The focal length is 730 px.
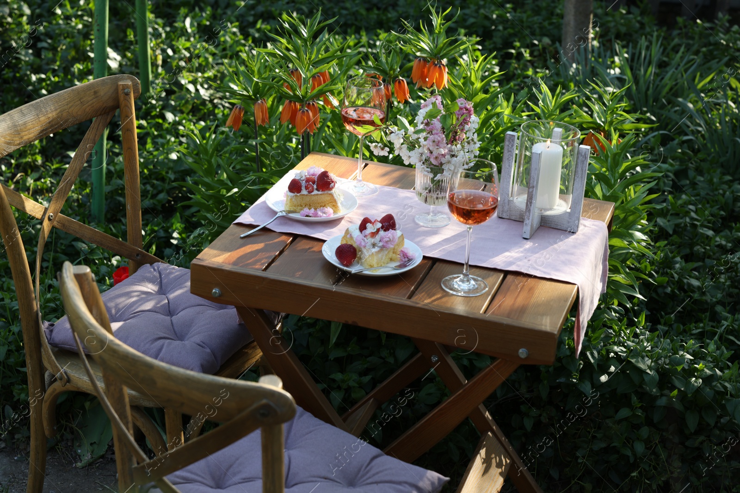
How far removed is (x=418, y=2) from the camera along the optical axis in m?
5.40

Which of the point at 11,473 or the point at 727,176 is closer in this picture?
the point at 11,473

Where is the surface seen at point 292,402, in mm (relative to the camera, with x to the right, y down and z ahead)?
(-103, 209, 981)

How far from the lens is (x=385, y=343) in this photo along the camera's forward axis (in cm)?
255

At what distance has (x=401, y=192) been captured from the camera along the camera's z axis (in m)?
2.13

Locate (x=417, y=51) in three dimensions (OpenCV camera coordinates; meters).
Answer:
(0.19, -0.77, 2.88)

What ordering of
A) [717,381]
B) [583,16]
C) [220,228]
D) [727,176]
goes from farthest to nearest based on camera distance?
[583,16] > [727,176] > [220,228] > [717,381]

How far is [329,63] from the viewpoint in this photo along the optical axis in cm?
262

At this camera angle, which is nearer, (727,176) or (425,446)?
(425,446)

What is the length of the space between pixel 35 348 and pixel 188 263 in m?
1.09

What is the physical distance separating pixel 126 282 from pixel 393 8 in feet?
13.0

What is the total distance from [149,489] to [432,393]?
126 cm

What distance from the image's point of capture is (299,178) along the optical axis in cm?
195

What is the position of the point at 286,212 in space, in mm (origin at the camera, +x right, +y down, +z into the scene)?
(-221, -90, 1950)

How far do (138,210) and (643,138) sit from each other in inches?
104

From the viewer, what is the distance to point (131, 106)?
2146mm

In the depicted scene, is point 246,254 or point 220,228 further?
point 220,228

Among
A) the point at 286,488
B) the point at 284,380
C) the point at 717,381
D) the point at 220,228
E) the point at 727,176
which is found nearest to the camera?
the point at 286,488

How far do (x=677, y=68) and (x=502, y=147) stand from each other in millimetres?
2546

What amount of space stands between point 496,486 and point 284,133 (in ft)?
5.70

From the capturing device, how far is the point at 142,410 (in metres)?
1.82

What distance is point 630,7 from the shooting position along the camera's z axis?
5715 mm

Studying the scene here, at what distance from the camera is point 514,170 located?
6.31 feet
